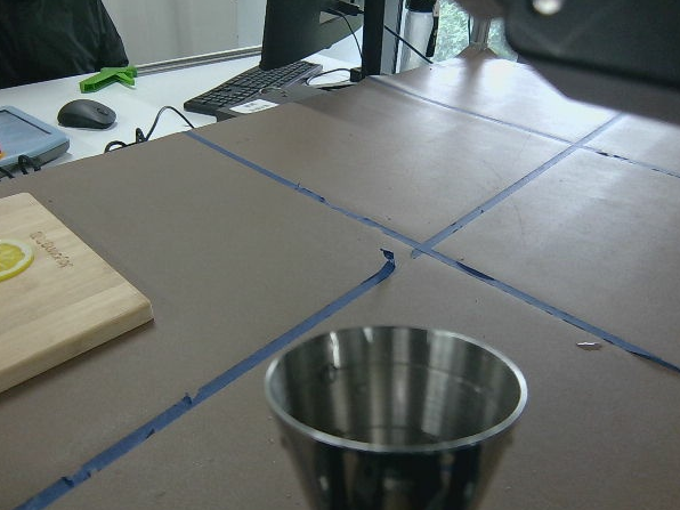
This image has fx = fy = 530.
Q1. How far from the camera would you say the spot at (x=278, y=209) is? No need to be exact. Answer in a sentence.
A1. In camera coordinates, the spot at (x=278, y=209) has a depth of 0.56 m.

Q2. what depth is the spot at (x=298, y=23) at
No need to be exact. Answer in a sentence.
A2. From the viewpoint of this photo, the spot at (x=298, y=23) is 0.91 m away.

Q3. How far off is the spot at (x=341, y=192) from whoever took this picture? No need to be exact. Answer in a sentence.
A3. From the viewpoint of this photo, the spot at (x=341, y=192) is 0.61 m away.

Q4. Which has the larger depth value, the spot at (x=632, y=304) or the spot at (x=610, y=2)? Answer in a sentence.
A4. Of the spot at (x=632, y=304) and the spot at (x=610, y=2), the one sitting further away is the spot at (x=632, y=304).

